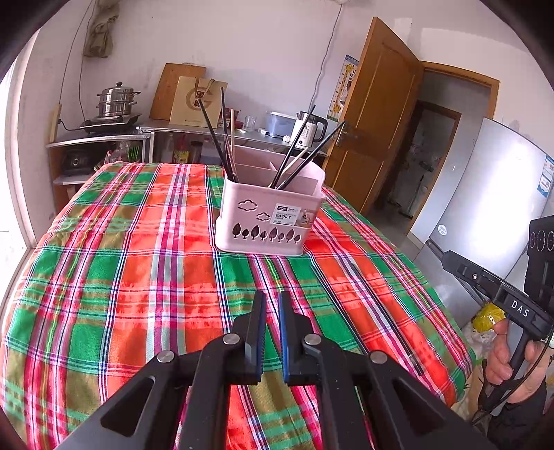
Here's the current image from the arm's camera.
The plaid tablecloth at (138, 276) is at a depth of 22.5 cm.
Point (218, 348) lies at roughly 7.2 cm from the camera.
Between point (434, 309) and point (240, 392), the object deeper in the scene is point (434, 309).
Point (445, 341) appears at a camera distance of 26.0 cm.
